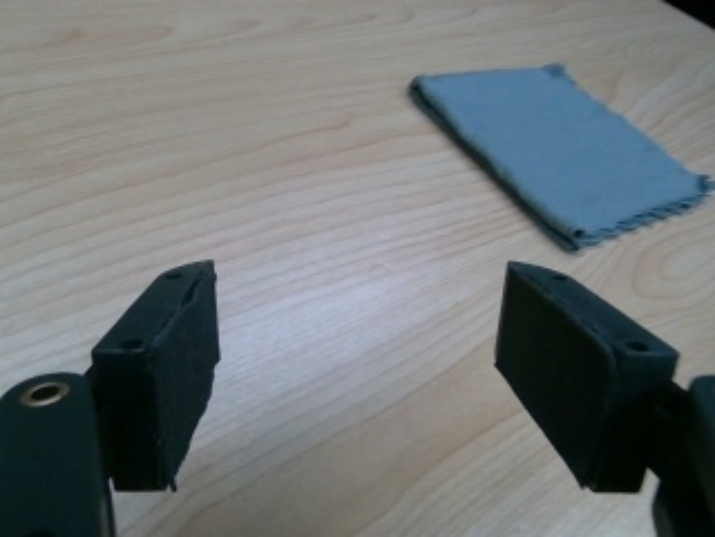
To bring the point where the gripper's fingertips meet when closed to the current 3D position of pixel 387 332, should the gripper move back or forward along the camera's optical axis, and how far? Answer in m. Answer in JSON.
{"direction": "forward", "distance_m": 0.043}

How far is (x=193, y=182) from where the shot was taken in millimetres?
173

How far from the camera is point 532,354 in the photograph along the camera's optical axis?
0.291ft

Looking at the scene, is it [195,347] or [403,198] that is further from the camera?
[403,198]

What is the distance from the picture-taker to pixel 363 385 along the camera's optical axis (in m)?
0.142

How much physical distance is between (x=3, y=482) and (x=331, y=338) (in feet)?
0.347

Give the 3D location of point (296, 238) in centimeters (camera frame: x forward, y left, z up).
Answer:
(17.1, 2.2, 1.1)

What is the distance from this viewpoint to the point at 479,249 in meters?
0.195

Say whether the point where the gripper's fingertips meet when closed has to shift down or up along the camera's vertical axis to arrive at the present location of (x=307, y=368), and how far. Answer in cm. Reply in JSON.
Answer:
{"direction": "down", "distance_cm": 2.1}

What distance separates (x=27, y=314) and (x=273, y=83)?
6.06 inches

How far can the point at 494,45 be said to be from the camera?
330 millimetres

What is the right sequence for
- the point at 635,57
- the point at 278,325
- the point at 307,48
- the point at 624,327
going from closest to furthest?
the point at 624,327 → the point at 278,325 → the point at 307,48 → the point at 635,57

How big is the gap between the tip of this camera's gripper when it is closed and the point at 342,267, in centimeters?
5.6

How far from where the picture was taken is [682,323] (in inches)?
7.93

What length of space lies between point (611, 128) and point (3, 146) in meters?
0.302

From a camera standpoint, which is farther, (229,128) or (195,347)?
(229,128)

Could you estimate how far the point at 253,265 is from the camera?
6.23 inches

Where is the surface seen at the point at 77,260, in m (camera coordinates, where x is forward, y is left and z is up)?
(0.139, 0.085, 0.002)

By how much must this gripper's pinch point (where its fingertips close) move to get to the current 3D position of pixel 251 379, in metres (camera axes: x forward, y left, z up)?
(0.019, 0.029, -0.023)

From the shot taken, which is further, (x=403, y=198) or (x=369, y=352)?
(x=403, y=198)

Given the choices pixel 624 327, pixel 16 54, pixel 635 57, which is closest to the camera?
pixel 624 327

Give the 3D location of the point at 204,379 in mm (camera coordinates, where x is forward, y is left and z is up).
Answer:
(86, 28, -20)

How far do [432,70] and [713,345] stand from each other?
0.628ft

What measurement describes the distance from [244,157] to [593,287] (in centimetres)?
14.7

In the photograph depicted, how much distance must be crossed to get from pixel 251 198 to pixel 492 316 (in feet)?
0.316

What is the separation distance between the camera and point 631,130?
295 mm

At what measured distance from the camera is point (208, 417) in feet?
0.403
